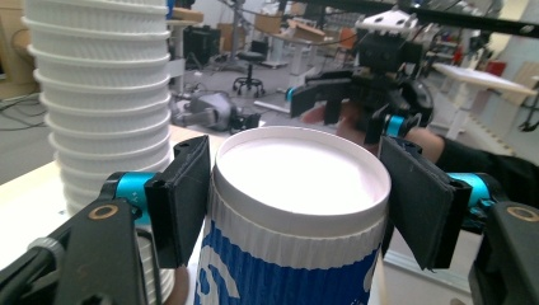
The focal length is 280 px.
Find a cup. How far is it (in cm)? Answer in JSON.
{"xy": [286, 267], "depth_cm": 7.2}
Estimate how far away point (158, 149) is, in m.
0.200
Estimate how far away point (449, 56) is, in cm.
340.2
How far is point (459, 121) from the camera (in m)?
2.543
